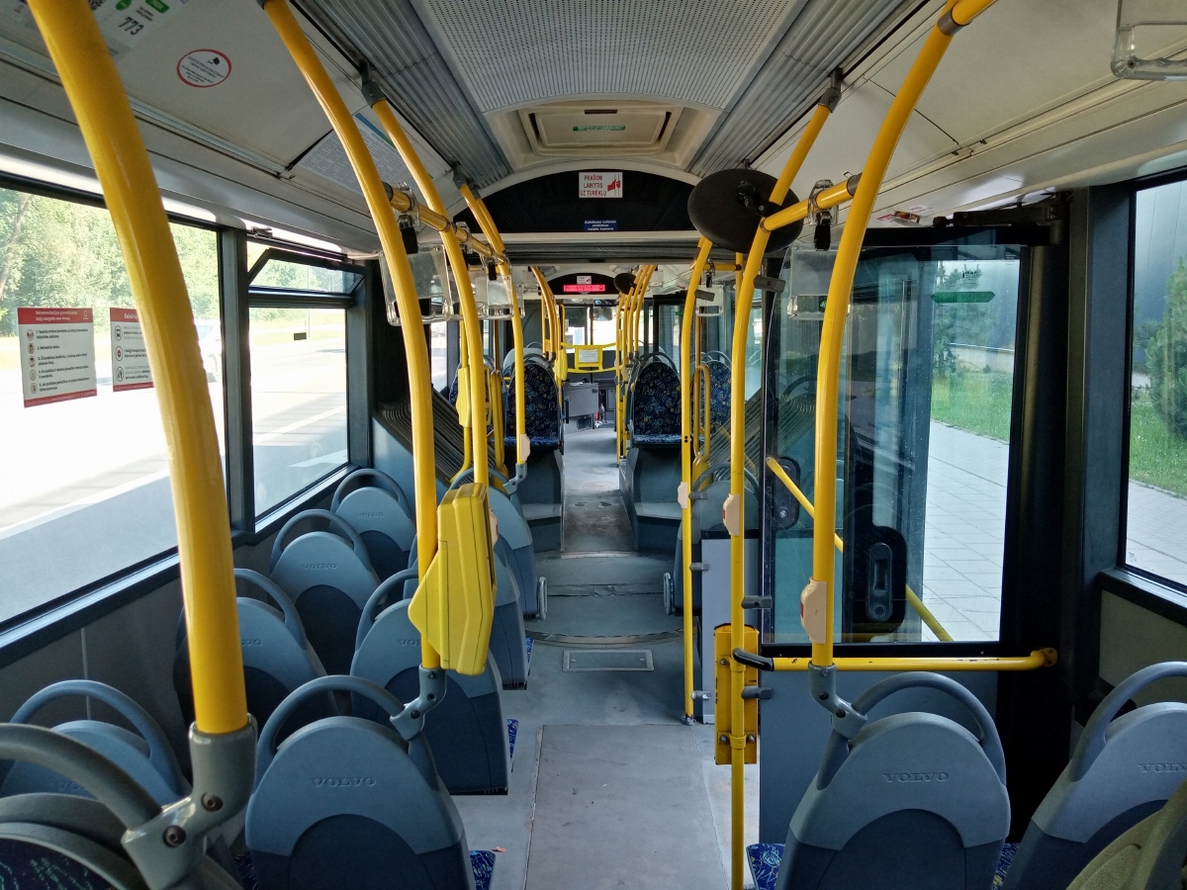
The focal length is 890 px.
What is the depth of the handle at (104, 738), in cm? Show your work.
Endpoints: (5, 778), (189, 790)
Real size: about 34.7 cm
Apparent size = sqrt((189 - 5)^2 + (790 - 778)^2) = 184 px
Depth = focal length * real size / apparent size = 890 * 34.7 / 184 = 167.8 cm
